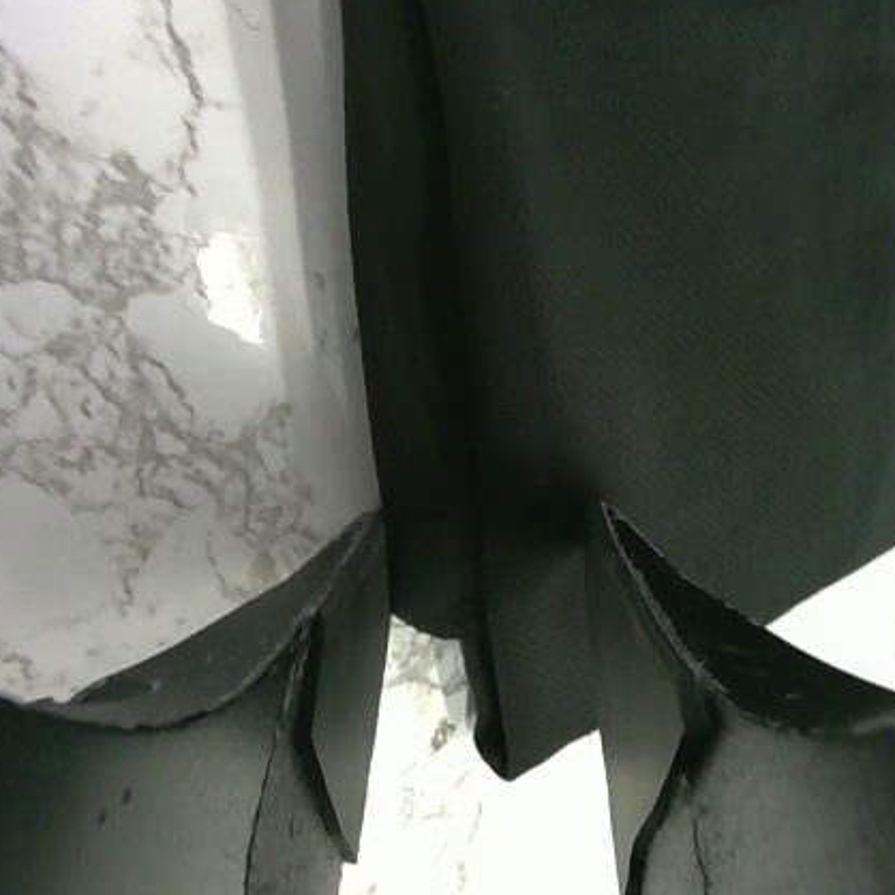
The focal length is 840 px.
L/R of the black cloth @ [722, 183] w.r.t. gripper	Right.
remaining fingertip advance to the black cloth	5.7 cm.
